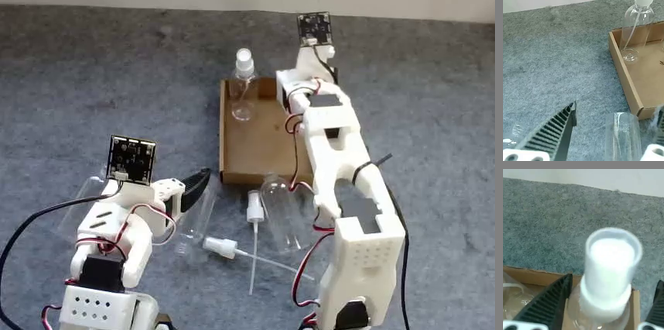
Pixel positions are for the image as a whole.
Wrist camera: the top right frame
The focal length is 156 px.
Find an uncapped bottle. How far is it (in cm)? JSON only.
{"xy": [622, 138], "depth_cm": 20.9}
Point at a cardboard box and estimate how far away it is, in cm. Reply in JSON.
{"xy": [625, 76], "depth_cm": 21.9}
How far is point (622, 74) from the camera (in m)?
0.23
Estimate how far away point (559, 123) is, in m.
0.10
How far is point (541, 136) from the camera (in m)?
0.09
